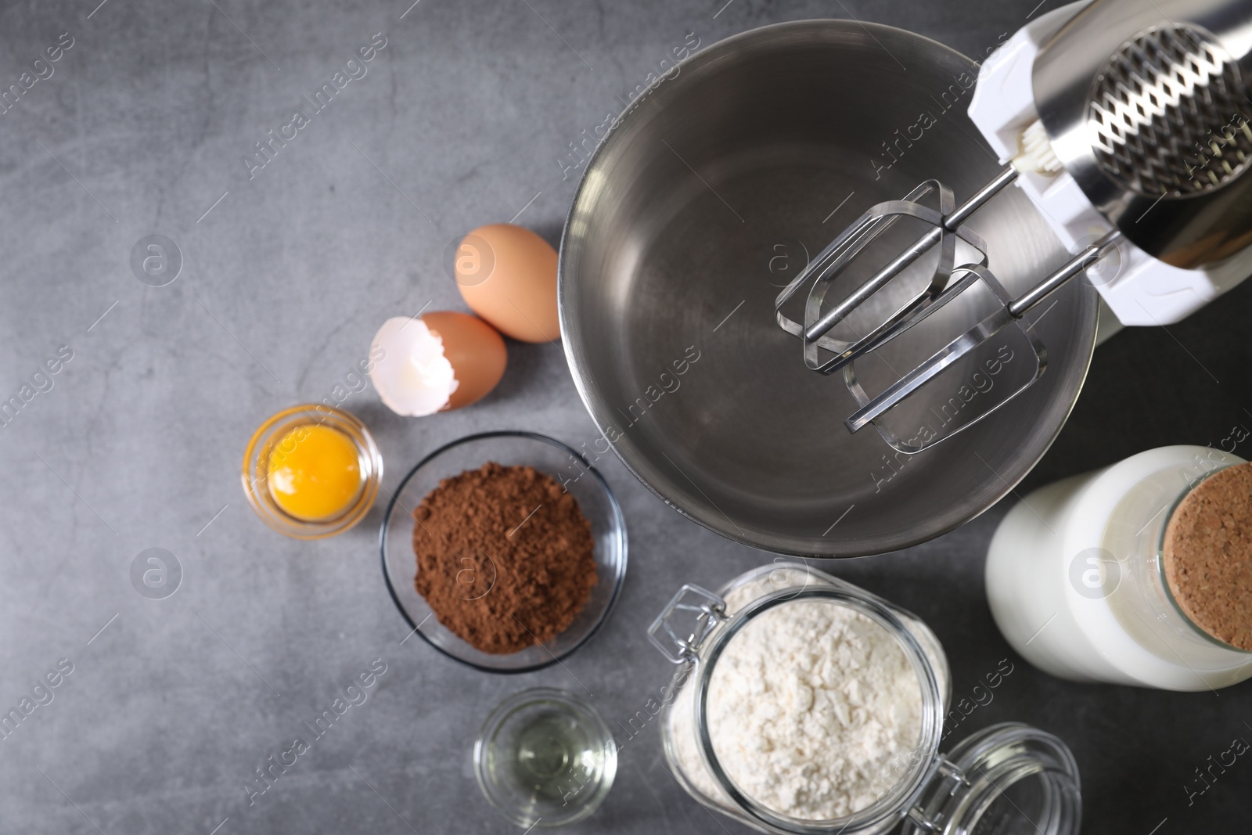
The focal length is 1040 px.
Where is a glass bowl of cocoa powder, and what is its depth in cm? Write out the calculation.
Location: (505, 550)
Opposite edges: (379, 540), (625, 563)
Span in the image = sqrt((625 - 379)^2 + (563 - 540)^2) = 247 px
Physical span ≈ 10.7 cm
Depth = focal length * physical span / span in the image = 1040 * 10.7 / 247 = 45.1 cm
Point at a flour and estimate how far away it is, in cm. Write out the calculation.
Location: (805, 707)
Opposite edges: (673, 738), (920, 685)
Span in the image = sqrt((920 - 673)^2 + (738 - 685)^2) = 253 px
Physical span ≈ 9.3 cm
Depth = focal length * physical span / span in the image = 1040 * 9.3 / 253 = 38.2 cm
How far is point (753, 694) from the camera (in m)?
0.381
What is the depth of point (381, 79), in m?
0.480
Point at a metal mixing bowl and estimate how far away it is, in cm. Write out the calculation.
Location: (721, 287)
Opposite edges: (740, 35), (845, 553)
Span in the image = sqrt((845 - 740)^2 + (553 - 35)^2) = 529 px
Physical span ≈ 20.0 cm
Depth = focal length * physical span / span in the image = 1040 * 20.0 / 529 = 39.3 cm
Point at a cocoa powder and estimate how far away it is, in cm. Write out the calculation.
Location: (504, 557)
Opposite edges: (454, 477), (551, 638)
Span in the image = sqrt((551 - 454)^2 + (638 - 477)^2) = 188 px
Physical span ≈ 8.0 cm
Depth = focal length * physical span / span in the image = 1040 * 8.0 / 188 = 44.3 cm
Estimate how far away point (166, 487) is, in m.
0.481
